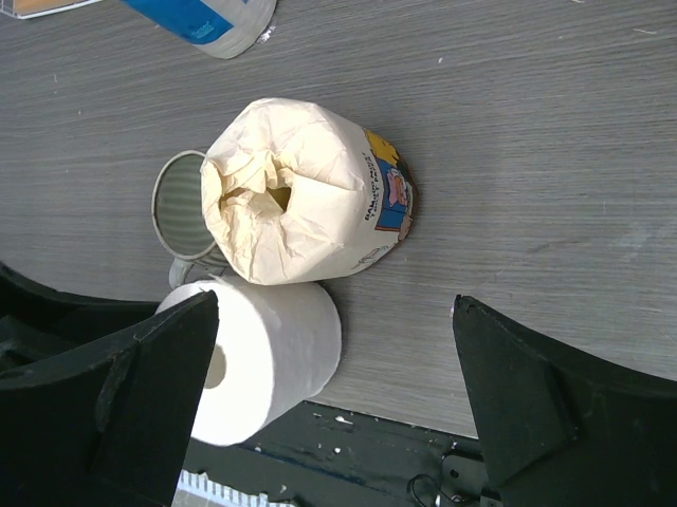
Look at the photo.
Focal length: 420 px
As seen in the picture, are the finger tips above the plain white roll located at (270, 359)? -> Yes.
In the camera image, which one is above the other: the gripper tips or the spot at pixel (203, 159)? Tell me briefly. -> The spot at pixel (203, 159) appears above the gripper tips in the camera image.
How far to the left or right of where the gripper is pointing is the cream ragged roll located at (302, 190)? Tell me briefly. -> Something like 19 mm left.
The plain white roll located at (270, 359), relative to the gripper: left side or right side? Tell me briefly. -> Easy: left.
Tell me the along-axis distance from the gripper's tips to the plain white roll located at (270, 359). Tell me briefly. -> The plain white roll located at (270, 359): 32 mm.
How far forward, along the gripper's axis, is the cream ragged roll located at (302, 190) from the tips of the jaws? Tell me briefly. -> That'd be 94 mm.
